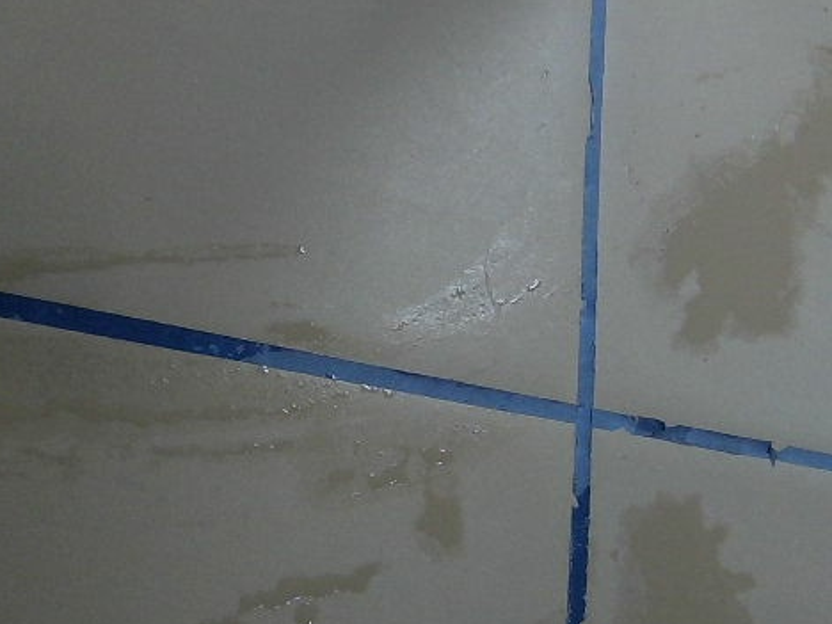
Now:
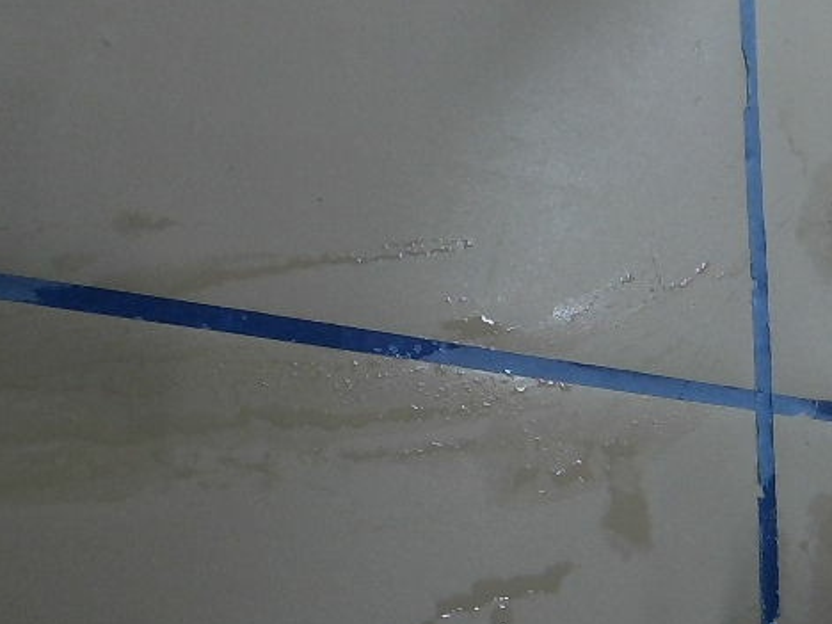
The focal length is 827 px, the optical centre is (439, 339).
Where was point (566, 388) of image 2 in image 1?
[389, 394]
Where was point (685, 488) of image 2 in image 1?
[500, 495]
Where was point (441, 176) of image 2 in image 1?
[278, 183]
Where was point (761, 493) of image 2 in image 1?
[575, 502]
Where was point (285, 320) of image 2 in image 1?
[103, 315]
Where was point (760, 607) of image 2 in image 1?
[566, 611]
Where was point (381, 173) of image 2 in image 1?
[215, 176]
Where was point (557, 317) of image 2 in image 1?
[385, 326]
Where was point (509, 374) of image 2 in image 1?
[332, 378]
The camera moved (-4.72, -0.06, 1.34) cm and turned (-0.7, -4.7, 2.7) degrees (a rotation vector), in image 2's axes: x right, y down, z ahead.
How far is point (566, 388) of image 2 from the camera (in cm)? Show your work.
Same point in image 1: (389, 394)
Lens distortion: small
Without the rotation = (389, 394) rotated by (0.7, 4.7, -2.7) degrees = (459, 384)
Disparity in x = 459 - 566 = -107 px
Pixels from centre = 459 - 439 = 20 px
Depth = (focal length * move right - pixels from centre * move ahead) / disparity = (827 * (-4.72) - 20 * 1.34) / (-107) = (-3903.44 - 26.8) / (-107) = -3930.24 / (-107) = 36.7 cm
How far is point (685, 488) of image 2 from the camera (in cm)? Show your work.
Same point in image 1: (500, 495)
Lens distortion: small
Without the rotation = (500, 495) rotated by (0.7, 4.7, -2.7) degrees = (576, 481)
Disparity in x = 576 - 685 = -109 px
Pixels from centre = 576 - 439 = 137 px
Depth = (focal length * move right - pixels from centre * move ahead) / disparity = (827 * (-4.72) - 137 * 1.34) / (-109) = (-3903.44 - 183.58) / (-109) = -4087.02 / (-109) = 37.5 cm
